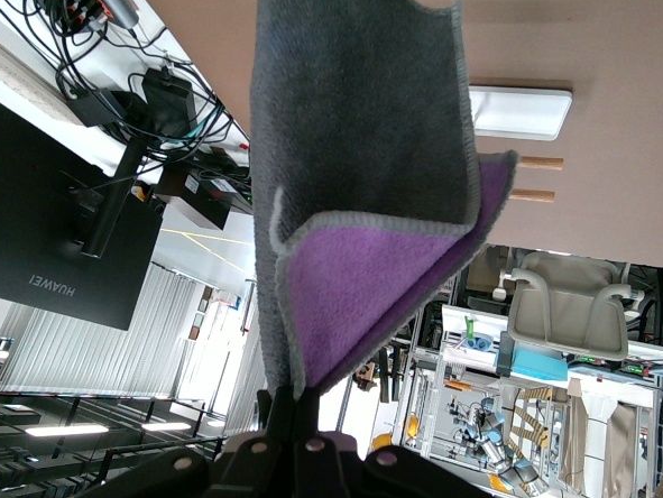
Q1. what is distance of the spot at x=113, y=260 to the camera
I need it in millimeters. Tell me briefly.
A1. Looking through the camera, the spot at x=113, y=260 is about 993 millimeters away.

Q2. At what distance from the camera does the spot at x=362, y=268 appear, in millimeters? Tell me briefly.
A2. The spot at x=362, y=268 is at a depth of 160 millimeters.

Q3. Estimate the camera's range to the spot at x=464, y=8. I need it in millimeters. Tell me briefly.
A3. The spot at x=464, y=8 appears at a camera distance of 479 millimeters.

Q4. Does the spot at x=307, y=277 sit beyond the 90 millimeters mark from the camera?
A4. yes

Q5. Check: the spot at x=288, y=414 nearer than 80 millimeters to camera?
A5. no

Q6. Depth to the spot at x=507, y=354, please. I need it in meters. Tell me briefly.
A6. The z-distance from the camera to the spot at x=507, y=354 is 2.176 meters.

